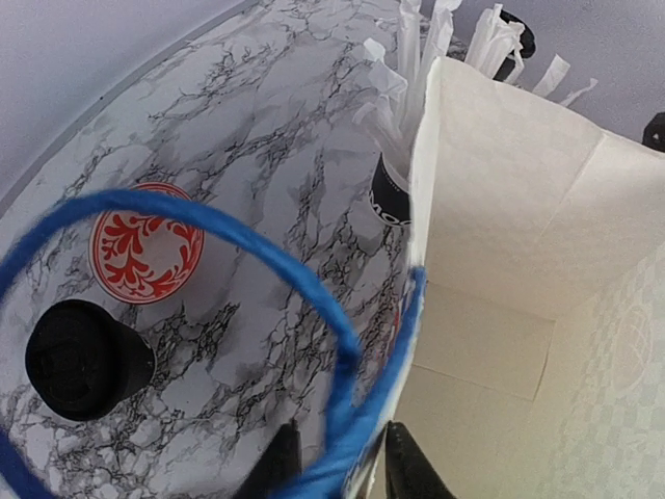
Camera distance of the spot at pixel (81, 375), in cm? Approximately 18.6 centimetres.
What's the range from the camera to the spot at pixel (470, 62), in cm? Approximately 23.1 centimetres.
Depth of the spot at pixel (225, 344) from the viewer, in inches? Depth: 12.6 inches.
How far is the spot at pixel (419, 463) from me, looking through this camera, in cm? That's 7.0 centimetres.
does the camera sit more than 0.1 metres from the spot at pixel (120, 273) Yes.
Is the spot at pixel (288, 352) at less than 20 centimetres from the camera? No.
